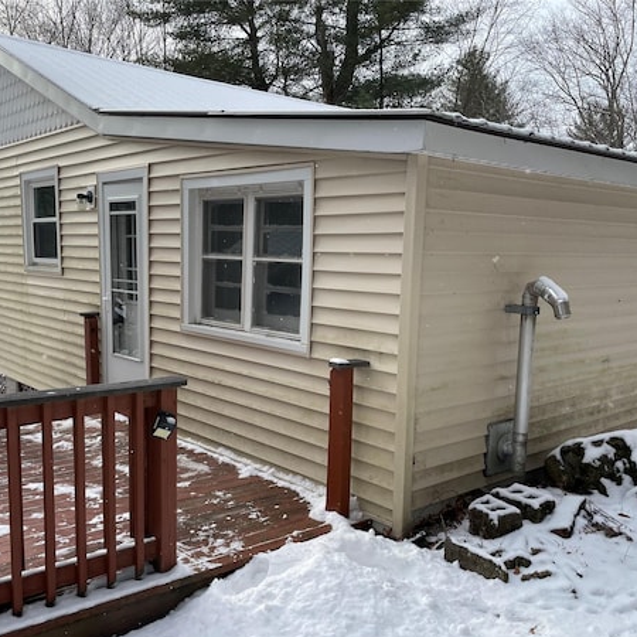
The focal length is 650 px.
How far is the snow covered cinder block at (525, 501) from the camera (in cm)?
395.9
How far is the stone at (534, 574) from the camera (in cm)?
342.8
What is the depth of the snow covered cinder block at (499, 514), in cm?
377.5
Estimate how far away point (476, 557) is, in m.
3.51
